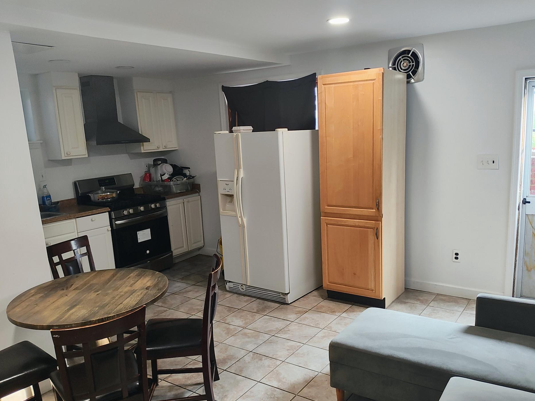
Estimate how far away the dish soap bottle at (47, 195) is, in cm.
478.2
